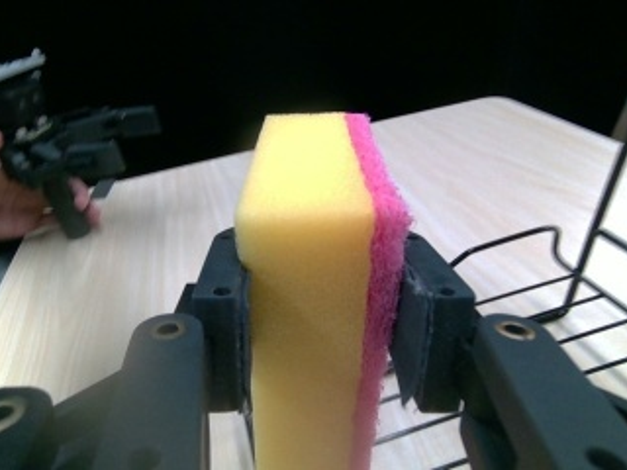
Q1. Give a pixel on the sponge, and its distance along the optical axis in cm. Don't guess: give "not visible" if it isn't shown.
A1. <318, 284>, 7.4 centimeters

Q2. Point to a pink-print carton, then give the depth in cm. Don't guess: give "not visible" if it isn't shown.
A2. not visible

